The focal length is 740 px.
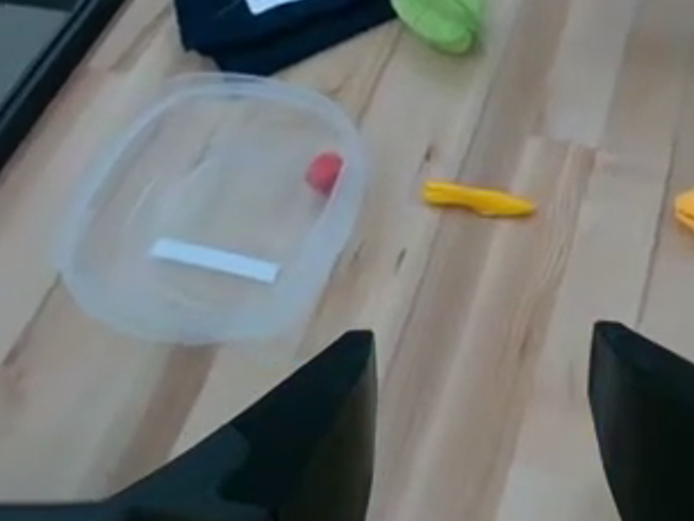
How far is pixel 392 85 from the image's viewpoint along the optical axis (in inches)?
19.98

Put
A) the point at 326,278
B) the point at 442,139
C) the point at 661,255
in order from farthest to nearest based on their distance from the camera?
the point at 442,139 > the point at 326,278 > the point at 661,255

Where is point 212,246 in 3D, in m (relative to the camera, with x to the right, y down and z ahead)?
(-0.082, -0.009, 0.468)

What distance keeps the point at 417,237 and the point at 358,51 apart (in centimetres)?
16.8

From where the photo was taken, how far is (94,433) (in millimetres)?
428

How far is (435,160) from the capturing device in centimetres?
46.8

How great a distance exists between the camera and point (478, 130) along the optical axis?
0.472 meters

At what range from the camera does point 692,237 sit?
0.400 meters

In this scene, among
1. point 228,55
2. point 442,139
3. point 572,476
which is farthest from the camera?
point 228,55

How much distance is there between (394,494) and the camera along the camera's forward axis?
1.220 ft

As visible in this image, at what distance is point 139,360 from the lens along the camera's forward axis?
1.459 ft

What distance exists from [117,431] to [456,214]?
0.753 ft

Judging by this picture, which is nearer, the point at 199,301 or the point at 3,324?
the point at 199,301

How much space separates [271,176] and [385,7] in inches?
6.46

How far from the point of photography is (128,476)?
410 mm

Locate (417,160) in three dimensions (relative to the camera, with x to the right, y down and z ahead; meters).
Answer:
(0.046, -0.065, 0.471)

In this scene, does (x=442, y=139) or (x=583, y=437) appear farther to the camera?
(x=442, y=139)

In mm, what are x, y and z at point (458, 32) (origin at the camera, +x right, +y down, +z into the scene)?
(75, -152, 482)

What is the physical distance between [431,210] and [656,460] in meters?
0.374

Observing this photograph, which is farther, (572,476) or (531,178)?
(531,178)

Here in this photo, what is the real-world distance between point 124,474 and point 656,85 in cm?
39.5

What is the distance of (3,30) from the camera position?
2.113m

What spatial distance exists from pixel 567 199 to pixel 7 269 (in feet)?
1.191
